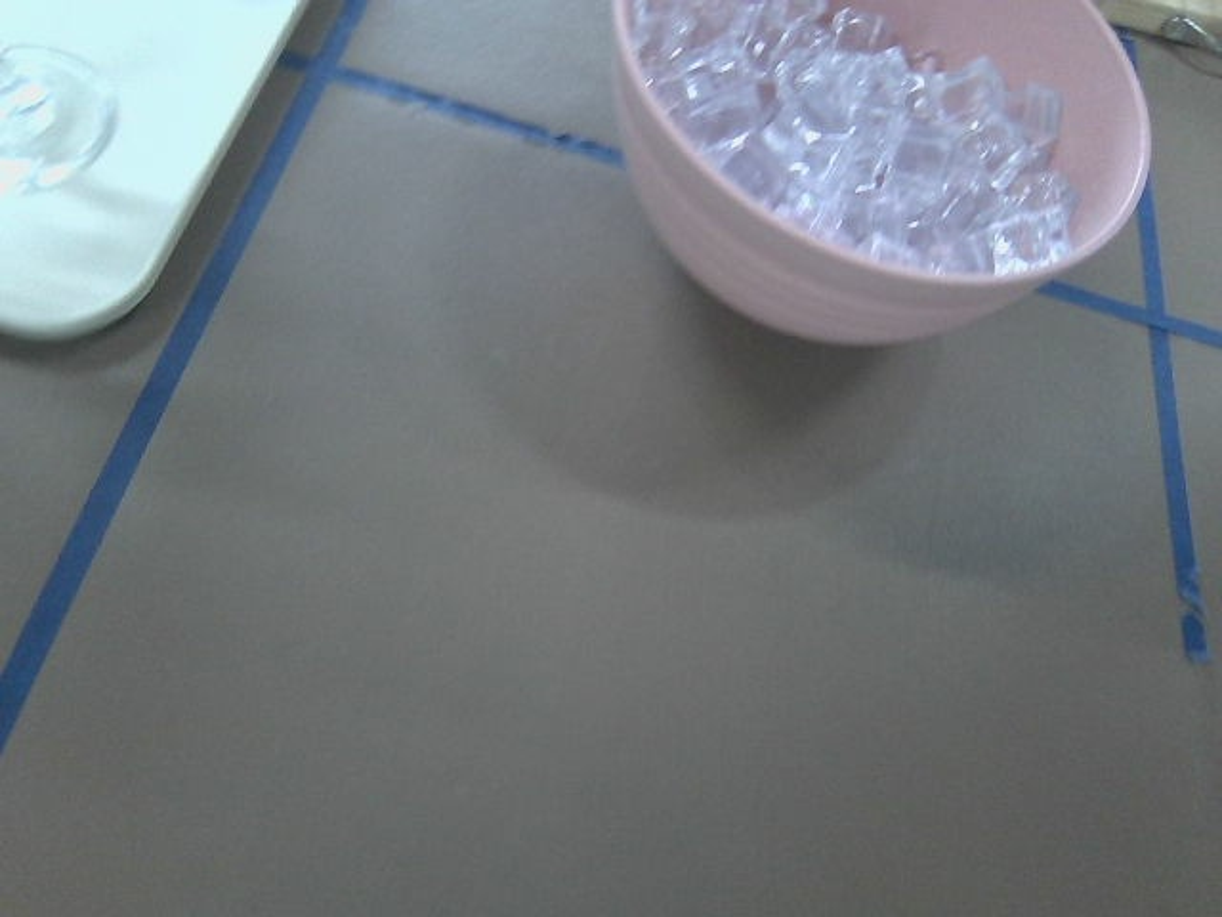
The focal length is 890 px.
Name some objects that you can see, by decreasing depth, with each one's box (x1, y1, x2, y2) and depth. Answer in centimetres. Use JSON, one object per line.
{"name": "clear glass", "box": [0, 46, 116, 199], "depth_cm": 34.4}
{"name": "white tray", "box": [0, 0, 307, 338], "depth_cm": 32.3}
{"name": "pink bowl", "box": [615, 0, 1149, 344], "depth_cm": 28.9}

